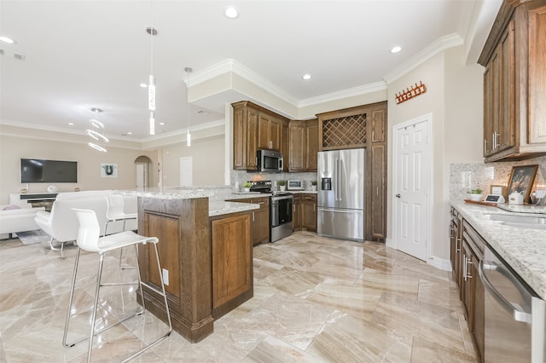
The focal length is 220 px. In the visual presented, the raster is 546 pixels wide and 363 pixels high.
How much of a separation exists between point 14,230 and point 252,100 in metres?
5.11

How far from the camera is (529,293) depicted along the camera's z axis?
0.70 m

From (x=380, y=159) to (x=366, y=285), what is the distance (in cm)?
246

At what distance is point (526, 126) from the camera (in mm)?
1710

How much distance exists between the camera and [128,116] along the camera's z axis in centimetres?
625

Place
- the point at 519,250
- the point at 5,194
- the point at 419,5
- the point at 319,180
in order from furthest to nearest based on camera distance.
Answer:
the point at 5,194
the point at 319,180
the point at 419,5
the point at 519,250

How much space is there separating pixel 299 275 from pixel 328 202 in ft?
6.79

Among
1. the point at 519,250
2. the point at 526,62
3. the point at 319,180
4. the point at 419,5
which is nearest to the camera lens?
the point at 519,250

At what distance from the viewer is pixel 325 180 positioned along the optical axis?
15.0 ft

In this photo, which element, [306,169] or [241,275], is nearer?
[241,275]

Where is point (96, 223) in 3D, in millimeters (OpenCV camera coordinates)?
(-1194, 286, 1509)

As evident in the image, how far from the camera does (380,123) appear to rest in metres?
4.18

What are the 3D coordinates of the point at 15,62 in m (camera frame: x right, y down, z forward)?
(-3.88, -1.80, 3.36)

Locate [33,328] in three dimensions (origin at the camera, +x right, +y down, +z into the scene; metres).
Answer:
(-1.96, 1.20, 1.82)

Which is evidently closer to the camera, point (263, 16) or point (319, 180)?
point (263, 16)

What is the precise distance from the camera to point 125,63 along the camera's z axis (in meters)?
3.46

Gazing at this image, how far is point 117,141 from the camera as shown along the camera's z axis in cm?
886

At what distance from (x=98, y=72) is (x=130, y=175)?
6.64 m

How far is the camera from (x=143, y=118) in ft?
21.2

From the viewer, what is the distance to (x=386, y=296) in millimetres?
2277

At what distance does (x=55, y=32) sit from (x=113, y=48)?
1.92 ft

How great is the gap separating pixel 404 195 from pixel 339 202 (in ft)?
3.91
